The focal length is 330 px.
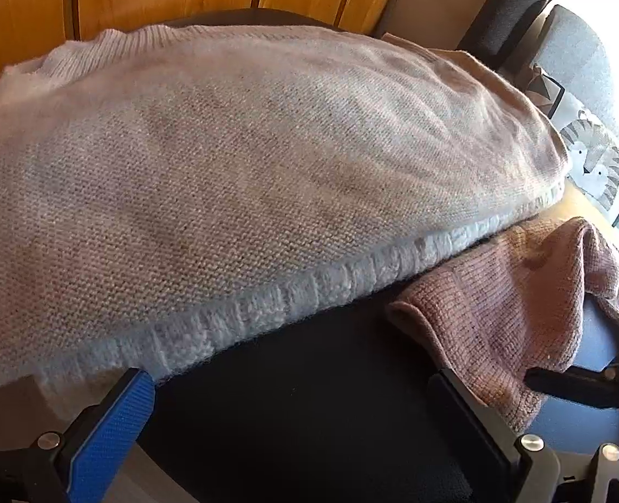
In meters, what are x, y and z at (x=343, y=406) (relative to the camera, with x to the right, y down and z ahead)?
(0.016, 0.070, 0.139)

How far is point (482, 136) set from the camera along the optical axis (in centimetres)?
19.7

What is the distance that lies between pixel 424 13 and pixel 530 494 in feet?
4.298

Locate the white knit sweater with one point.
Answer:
[215,175]

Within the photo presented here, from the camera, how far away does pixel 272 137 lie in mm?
133

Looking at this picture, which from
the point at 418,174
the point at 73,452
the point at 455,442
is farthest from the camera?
the point at 418,174

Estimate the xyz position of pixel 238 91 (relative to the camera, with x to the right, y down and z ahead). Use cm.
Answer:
(-3.2, -7.5, 13.9)

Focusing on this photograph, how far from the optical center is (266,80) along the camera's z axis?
0.478ft

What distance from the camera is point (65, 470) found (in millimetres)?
51

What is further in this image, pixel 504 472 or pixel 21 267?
pixel 21 267

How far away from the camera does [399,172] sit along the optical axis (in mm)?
147

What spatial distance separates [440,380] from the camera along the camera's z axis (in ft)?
0.329

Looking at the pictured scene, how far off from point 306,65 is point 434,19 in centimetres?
117.7

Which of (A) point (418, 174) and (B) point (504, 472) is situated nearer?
(B) point (504, 472)

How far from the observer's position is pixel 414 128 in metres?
0.165

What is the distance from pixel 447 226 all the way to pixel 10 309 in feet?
0.614

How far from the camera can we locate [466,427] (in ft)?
0.254

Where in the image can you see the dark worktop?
(307, 413)

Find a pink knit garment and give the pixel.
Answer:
[513,305]

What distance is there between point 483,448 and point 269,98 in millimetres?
155
